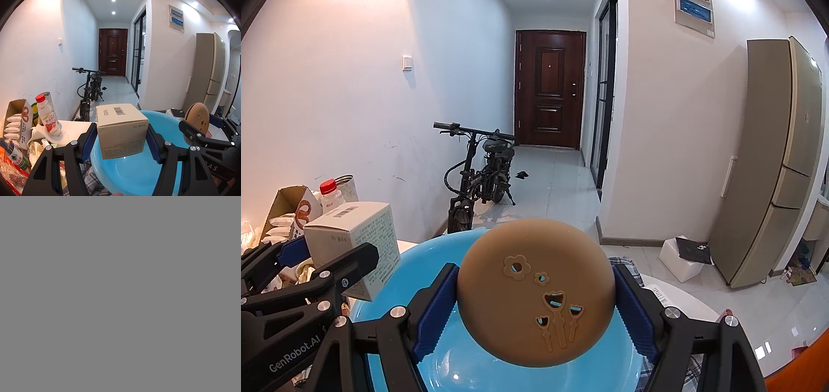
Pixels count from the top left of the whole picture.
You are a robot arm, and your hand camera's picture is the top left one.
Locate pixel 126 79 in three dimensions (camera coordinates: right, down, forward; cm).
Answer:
(25.6, -82.4, 362.9)

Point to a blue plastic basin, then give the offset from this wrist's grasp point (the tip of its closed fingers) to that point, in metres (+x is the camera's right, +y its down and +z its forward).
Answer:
(135, 173), offset (0.049, 0.191, 0.087)

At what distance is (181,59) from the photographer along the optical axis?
1.220 meters

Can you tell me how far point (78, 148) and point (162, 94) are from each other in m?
1.677

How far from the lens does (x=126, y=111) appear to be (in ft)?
0.382

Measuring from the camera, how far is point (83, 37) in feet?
5.178

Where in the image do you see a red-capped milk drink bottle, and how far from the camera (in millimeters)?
[48, 117], 272 millimeters

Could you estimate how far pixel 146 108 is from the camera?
5.447ft

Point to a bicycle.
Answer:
(90,93)

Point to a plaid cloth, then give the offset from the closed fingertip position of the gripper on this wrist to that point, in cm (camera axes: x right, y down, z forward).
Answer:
(90,173), offset (-8.0, 16.3, 5.3)

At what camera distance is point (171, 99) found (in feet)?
5.218

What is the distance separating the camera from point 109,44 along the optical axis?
322.1 cm

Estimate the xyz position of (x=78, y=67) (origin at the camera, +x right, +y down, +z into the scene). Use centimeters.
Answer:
(-82.2, -66.5, 163.4)

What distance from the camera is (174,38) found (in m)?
1.045

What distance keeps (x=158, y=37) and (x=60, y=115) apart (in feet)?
5.908

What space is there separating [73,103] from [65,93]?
0.361 m

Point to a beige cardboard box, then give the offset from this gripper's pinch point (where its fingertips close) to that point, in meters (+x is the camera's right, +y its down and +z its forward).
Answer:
(122, 129), offset (0.003, -0.004, -0.037)

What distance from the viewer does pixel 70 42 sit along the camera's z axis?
1079 millimetres

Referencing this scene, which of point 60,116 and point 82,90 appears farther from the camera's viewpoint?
point 82,90

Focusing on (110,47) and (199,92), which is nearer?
(199,92)

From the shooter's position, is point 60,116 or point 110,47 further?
point 110,47

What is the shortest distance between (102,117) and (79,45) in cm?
193.7

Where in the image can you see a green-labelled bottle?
(16, 157)
